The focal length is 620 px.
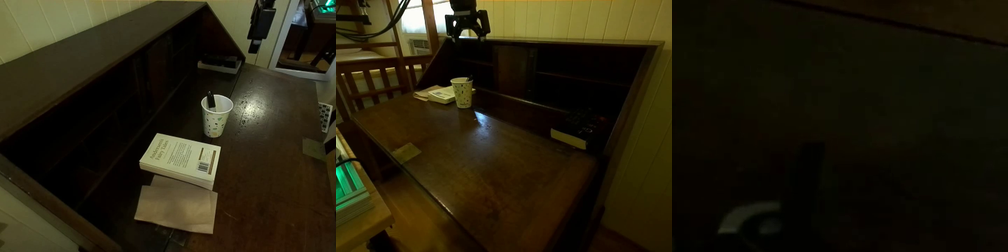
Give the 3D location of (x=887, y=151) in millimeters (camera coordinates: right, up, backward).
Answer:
(33, -18, -428)

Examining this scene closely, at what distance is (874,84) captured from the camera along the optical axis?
1.336ft

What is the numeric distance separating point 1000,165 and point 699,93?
0.21m

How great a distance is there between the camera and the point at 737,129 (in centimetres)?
43.3

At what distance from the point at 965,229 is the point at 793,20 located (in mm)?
196

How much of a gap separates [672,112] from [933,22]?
0.619 ft

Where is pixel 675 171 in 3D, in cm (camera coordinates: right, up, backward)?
(-11.7, -3.2, -45.5)

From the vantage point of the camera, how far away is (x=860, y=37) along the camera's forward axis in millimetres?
394

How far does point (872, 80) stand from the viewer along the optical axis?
406mm

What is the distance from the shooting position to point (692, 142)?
17.42 inches

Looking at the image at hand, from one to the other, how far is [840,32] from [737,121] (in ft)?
0.32

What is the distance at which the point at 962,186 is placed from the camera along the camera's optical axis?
433mm

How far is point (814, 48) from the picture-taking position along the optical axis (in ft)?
1.31

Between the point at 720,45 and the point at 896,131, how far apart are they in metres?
0.13

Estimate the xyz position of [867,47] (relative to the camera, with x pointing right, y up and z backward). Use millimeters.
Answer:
(18, 51, -396)

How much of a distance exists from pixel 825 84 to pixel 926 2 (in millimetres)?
86

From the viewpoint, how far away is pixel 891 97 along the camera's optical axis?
1.343 feet

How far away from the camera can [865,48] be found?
397 millimetres
